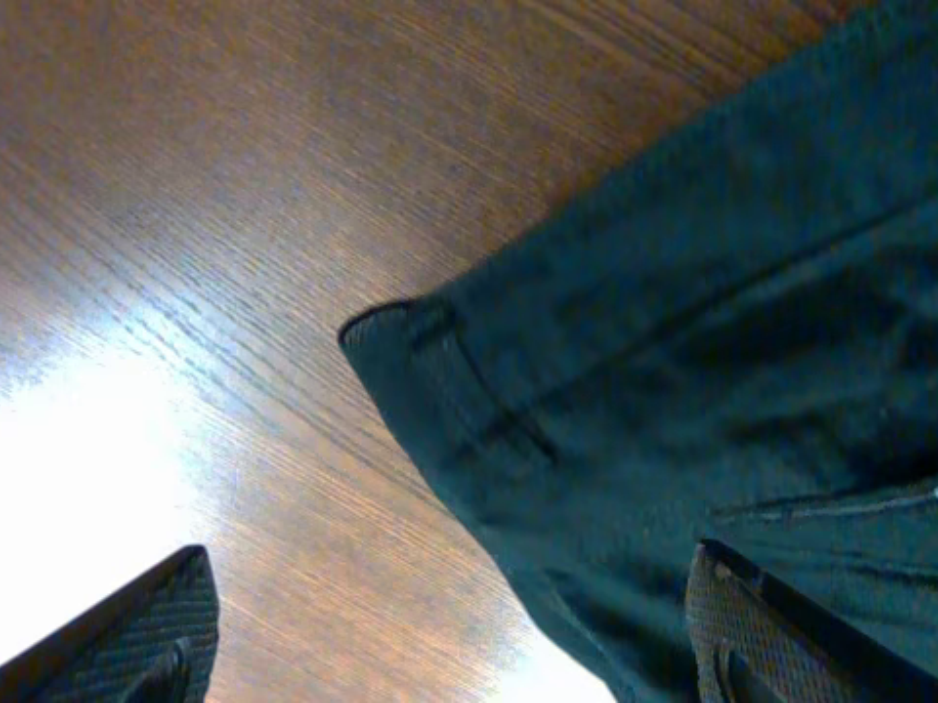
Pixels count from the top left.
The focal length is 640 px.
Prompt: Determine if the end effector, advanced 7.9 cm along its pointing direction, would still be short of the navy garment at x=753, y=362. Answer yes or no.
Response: yes

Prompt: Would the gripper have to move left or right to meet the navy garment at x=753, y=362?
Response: Right, judging by the image.

